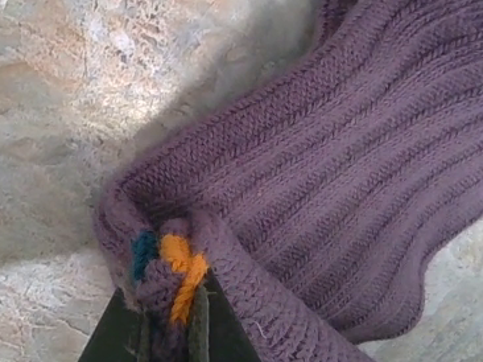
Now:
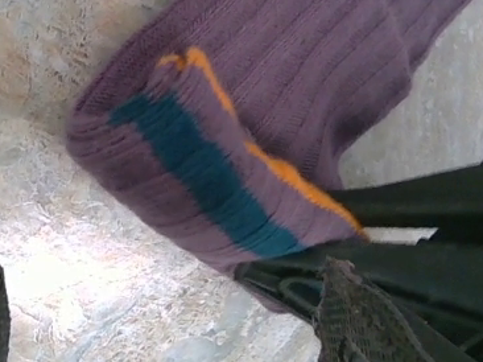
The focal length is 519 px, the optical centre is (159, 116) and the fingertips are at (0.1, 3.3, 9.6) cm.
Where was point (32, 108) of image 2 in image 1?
[87, 96]
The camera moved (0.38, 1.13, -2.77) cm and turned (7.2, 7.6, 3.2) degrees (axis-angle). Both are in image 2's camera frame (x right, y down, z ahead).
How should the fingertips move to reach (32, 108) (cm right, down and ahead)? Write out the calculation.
Same point in image 1: (87, 96)
Lens distortion: small
With the camera's turn undone = (87, 96) rotated by (-7.2, -7.6, -3.2) degrees = (15, 168)
Shift in y = 168 - 108 = 60 px
Pixels from centre = 168 - 116 = 52 px
Depth = (focal length * move down - pixels from centre * move ahead) / shift = (519 * 1.13 - 52 * (-2.77)) / 60 = (586.47 - (-144.04)) / 60 = 730.51 / 60 = 12.2 cm
Right of the camera = (x - centre x) * depth / focal length = (32 - 159) * 12.2 / 519 = -3.0 cm
Down from the camera = (y - centre y) * depth / focal length = (108 - 116) * 12.2 / 519 = -0.2 cm
Offset = (right, down, depth) - fingertips = (-3.0, -0.2, 12.2) - (0.1, 3.3, 9.6) = (-3.1, -3.5, 2.6) cm
Between the fingers? no
